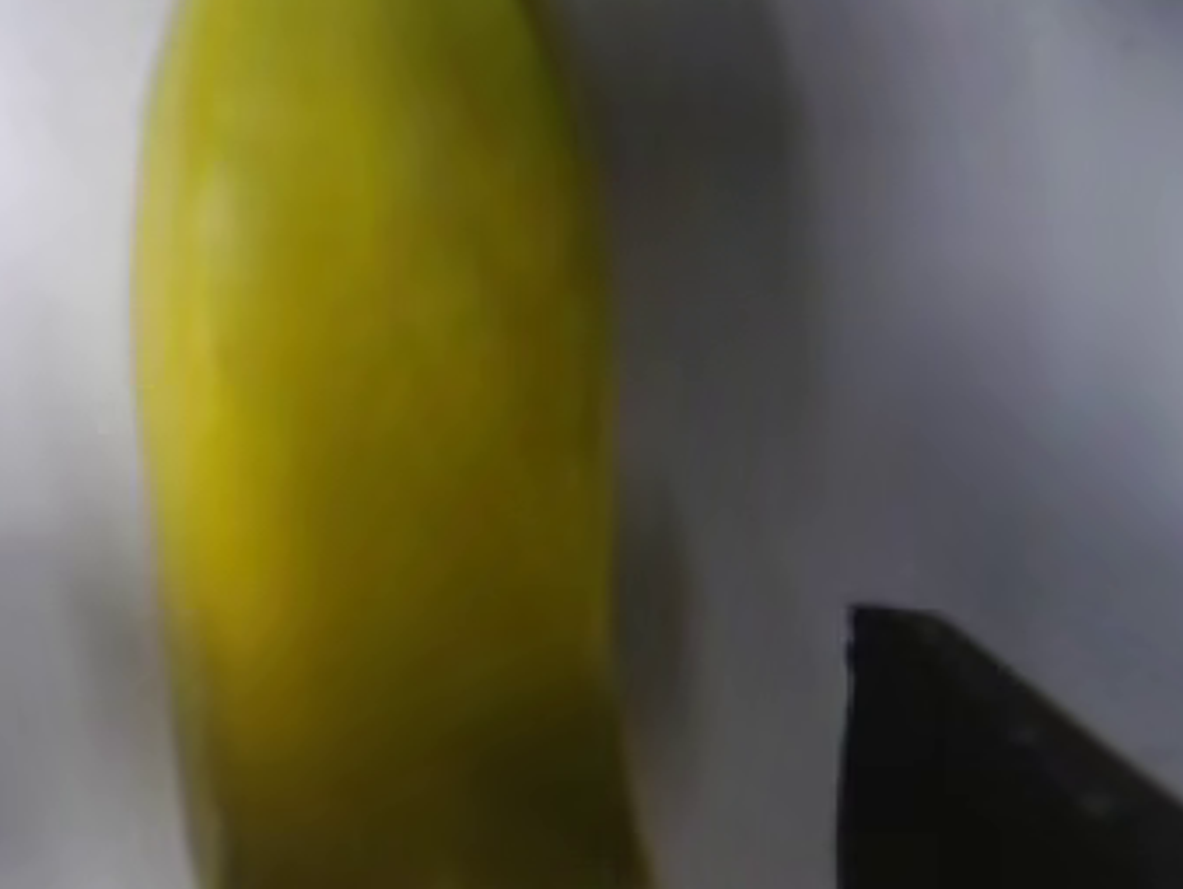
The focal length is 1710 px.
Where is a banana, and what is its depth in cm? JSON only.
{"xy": [372, 400], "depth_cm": 11.0}
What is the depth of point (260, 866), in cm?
11.8
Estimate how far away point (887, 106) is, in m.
0.14
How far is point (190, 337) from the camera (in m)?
0.11
